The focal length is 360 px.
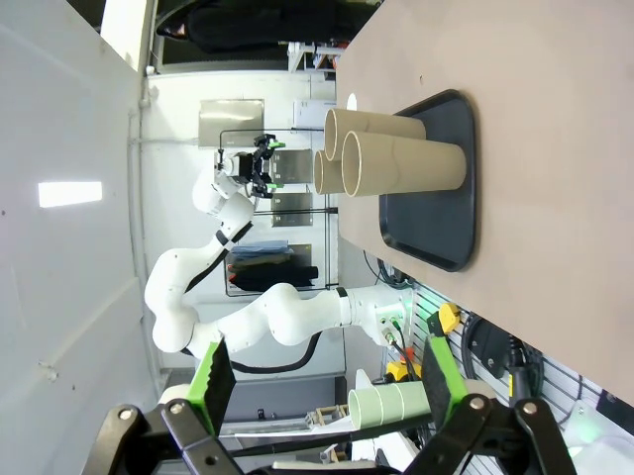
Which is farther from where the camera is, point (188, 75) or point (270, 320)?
point (188, 75)

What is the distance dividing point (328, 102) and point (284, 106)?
0.540 metres

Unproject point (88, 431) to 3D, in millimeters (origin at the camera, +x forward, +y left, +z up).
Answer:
(2201, 1900, -1508)

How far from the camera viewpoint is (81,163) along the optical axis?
8.223ft

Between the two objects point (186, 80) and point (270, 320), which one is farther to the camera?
point (186, 80)

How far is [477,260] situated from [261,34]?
2230mm

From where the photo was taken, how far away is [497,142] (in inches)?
15.35

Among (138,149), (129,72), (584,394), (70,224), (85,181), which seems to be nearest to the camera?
(584,394)

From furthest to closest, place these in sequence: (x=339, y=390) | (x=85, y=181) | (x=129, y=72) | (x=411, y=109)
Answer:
1. (x=339, y=390)
2. (x=129, y=72)
3. (x=85, y=181)
4. (x=411, y=109)

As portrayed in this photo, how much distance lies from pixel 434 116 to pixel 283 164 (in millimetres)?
3773

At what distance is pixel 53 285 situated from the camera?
2059 mm

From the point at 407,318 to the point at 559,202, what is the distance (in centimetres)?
71.0

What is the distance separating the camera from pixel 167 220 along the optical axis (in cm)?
404.2

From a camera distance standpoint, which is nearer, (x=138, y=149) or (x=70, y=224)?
(x=70, y=224)

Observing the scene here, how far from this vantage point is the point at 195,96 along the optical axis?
395.0 cm

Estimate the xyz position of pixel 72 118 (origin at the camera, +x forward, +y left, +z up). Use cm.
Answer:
(225.0, 199.2, 102.3)

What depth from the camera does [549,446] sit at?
0.237ft

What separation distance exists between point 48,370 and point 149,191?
264.5 cm

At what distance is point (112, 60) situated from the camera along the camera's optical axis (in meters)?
2.848

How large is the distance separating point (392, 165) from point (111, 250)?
3515 mm

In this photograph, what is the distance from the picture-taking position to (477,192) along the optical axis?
1.447 ft

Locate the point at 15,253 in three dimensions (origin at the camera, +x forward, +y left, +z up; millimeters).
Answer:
(1595, 1848, -44)

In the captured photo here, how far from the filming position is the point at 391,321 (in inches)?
38.63
